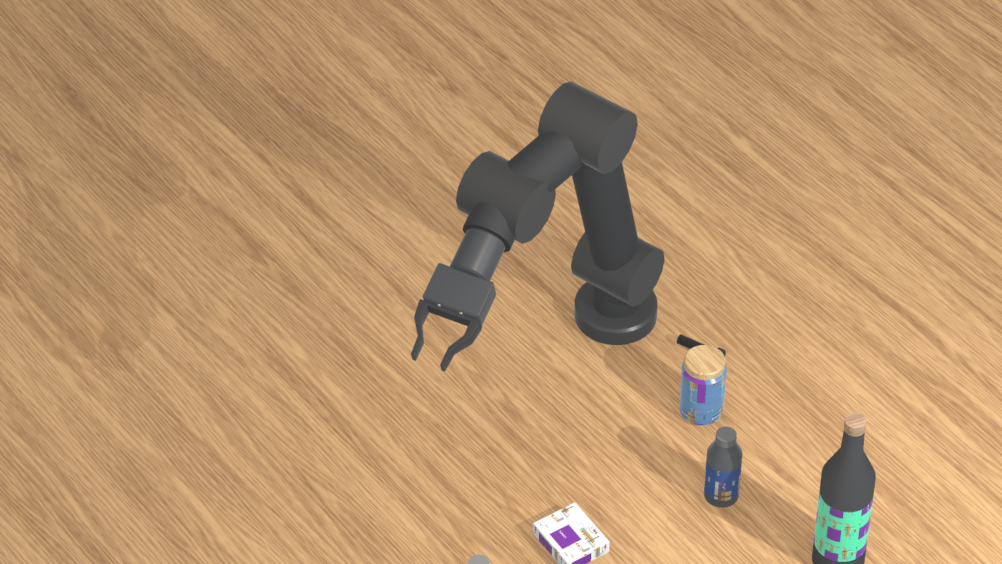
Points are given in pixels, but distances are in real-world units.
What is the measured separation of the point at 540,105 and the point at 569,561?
1.00m

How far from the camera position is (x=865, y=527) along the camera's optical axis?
4523 millimetres

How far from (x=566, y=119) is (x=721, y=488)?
593 millimetres

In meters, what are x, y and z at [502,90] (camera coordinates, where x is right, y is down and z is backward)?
(0.002, -0.320, -5.314)

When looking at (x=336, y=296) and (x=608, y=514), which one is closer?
(x=608, y=514)

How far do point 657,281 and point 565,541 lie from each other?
1.619ft

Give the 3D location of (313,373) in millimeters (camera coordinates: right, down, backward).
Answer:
(-286, 140, -4863)

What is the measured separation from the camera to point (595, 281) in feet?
15.90

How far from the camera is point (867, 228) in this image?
200.34 inches

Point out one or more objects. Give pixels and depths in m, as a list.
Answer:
- box (571, 536): 4.608 m

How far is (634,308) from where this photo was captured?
4901 millimetres

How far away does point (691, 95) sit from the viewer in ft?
17.41

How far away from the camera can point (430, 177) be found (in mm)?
5166

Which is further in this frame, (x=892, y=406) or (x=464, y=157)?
(x=464, y=157)

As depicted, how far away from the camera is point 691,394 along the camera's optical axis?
4.75 m

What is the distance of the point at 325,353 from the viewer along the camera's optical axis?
4893mm

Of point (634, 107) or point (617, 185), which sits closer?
point (617, 185)

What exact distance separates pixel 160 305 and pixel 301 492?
45.0 centimetres
